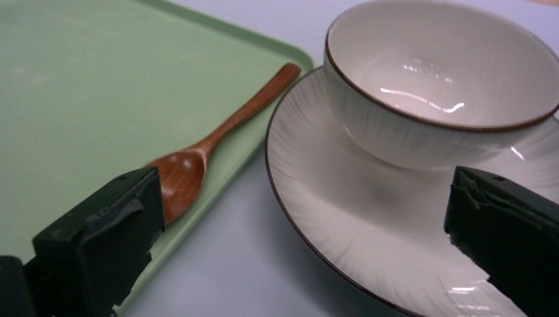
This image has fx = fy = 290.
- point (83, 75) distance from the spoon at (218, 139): 5.9 inches.
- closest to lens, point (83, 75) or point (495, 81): Point (495, 81).
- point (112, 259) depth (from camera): 2.5 inches.
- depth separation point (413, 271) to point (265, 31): 5.9 inches.
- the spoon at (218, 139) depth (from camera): 7.7 inches.
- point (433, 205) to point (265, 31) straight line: 8.9 inches.
